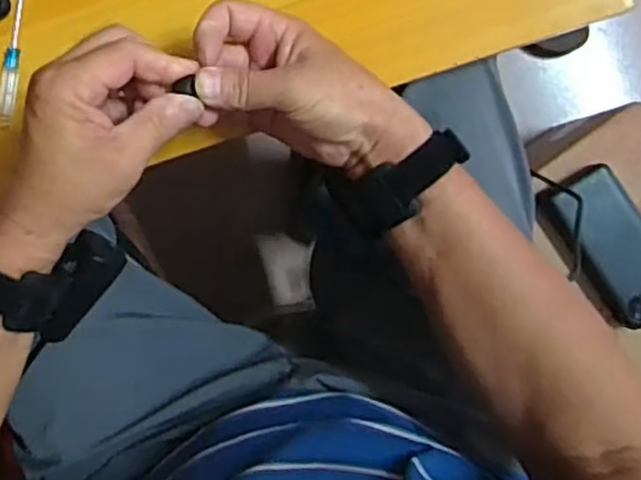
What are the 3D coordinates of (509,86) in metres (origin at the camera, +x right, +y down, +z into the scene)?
(0.249, -0.210, 0.933)

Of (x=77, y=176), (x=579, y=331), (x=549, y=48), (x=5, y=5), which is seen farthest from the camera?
(x=549, y=48)

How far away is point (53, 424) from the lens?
508 mm

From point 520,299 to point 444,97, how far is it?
0.156 meters

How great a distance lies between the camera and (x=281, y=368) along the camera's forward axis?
0.532 m

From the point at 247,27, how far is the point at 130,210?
1.772 feet

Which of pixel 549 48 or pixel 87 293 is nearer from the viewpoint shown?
pixel 87 293

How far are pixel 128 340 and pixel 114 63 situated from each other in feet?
0.870

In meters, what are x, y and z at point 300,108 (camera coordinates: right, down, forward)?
(-0.012, -0.075, 0.377)

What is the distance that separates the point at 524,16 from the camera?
466mm

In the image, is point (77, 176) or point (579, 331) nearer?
point (77, 176)

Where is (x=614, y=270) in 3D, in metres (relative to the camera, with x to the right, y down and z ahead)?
(0.279, 0.024, 0.706)

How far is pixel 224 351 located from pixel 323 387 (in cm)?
10.1

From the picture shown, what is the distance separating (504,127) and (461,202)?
136 millimetres

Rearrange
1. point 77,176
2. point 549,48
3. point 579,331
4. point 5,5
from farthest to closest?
1. point 549,48
2. point 5,5
3. point 579,331
4. point 77,176

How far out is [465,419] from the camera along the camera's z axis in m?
0.525

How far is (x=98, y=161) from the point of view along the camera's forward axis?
1.151 feet

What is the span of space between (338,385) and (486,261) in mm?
164

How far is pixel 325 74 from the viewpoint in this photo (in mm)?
381

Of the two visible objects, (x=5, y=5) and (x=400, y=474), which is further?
(x=5, y=5)

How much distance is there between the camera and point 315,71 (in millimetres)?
380

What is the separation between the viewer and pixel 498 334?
402 mm

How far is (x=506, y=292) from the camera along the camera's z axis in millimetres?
403
